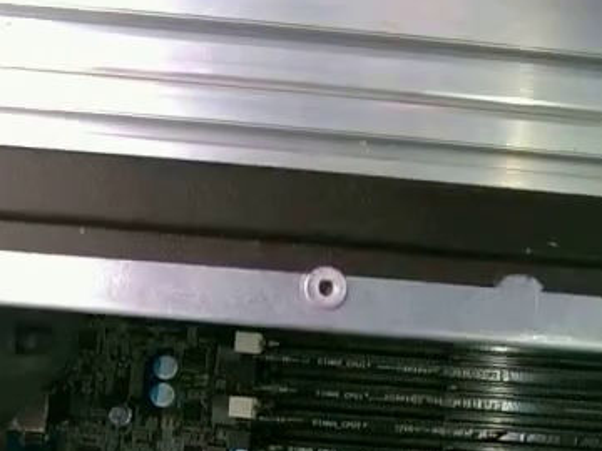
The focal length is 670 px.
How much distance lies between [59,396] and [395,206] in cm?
17.5

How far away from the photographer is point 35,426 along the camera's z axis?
0.620 ft

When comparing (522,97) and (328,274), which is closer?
(328,274)

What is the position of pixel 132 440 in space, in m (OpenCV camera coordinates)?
(-0.057, 0.073, 0.215)

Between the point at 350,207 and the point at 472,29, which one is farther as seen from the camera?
the point at 472,29

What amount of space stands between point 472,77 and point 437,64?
0.015 m

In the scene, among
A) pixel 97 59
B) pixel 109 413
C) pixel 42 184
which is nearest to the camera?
pixel 42 184

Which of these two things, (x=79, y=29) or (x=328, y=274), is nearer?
(x=328, y=274)

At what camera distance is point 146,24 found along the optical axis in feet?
0.841

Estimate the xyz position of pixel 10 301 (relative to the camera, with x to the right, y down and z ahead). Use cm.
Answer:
(-3.4, 0.9, 7.4)

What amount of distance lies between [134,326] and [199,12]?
0.400ft

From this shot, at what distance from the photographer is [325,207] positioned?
0.078 metres

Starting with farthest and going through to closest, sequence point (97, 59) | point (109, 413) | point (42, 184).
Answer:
1. point (97, 59)
2. point (109, 413)
3. point (42, 184)

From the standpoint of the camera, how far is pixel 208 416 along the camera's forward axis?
0.219m

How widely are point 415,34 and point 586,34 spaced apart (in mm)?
68

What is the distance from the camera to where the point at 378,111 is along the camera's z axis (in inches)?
10.47

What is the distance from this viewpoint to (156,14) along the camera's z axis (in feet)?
0.841

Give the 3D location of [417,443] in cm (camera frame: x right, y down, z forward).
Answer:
(3.9, 7.4, 22.0)

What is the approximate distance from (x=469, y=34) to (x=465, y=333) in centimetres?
21.4

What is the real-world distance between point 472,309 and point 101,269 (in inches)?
1.72

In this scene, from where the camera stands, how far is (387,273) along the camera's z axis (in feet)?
0.258

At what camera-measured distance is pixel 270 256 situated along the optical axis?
0.255 feet

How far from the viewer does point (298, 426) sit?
219 millimetres
